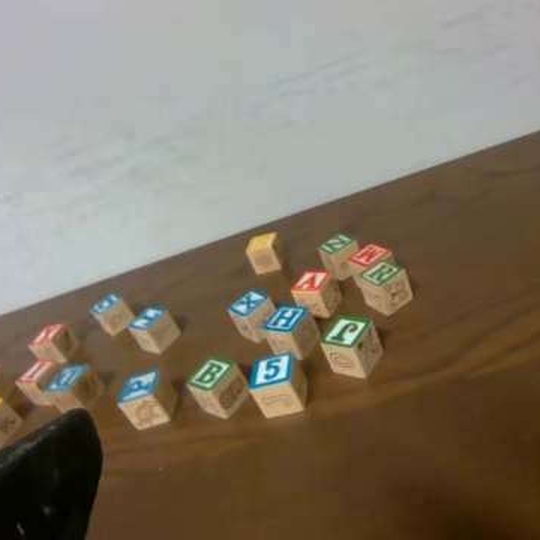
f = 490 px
Which way, and how far, should the hand shift sideways to be centered on the block seen at (216,384)? -> left 3.3 inches
Report the distance the block seen at (216,384) lies ahead of the fingertips along the gripper's heading. -> 8.1 inches
